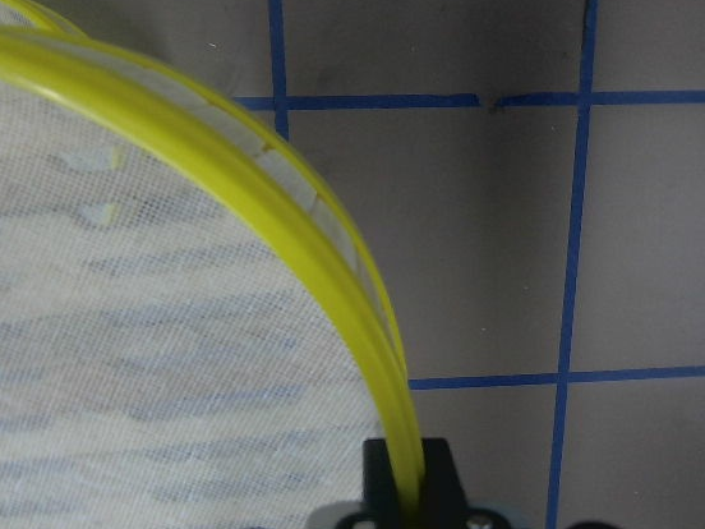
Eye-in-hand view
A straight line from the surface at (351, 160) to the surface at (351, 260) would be 34.1 centimetres long.
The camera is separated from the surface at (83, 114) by 10.6 centimetres.
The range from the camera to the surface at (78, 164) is 14.4 centimetres.
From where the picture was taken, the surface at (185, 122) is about 10.9 centimetres away.
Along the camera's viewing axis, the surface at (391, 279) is 48.8 centimetres out.
